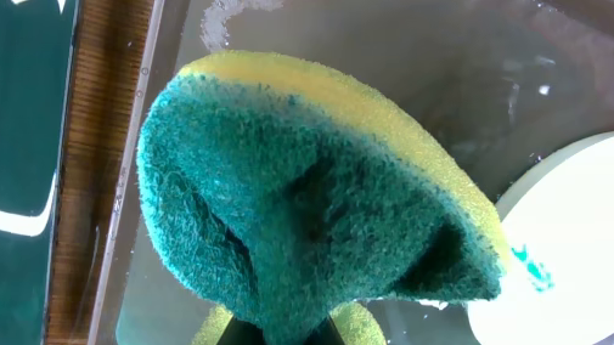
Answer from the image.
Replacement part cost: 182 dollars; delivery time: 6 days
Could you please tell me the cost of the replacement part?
The replacement part costs 182 dollars.
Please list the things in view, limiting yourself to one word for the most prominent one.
Sponge
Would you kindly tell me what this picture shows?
A folded teal and yellow sponge is held at dark gripper tips over a grey surface, with a white rounded object on the right and a dark green object on the left.
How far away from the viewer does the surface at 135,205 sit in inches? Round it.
Around 8 inches
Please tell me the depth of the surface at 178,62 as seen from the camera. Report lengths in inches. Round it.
Around 7 inches
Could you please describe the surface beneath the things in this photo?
There is a smooth grey, tray-like surface, with brown wood visible beside it on the left.
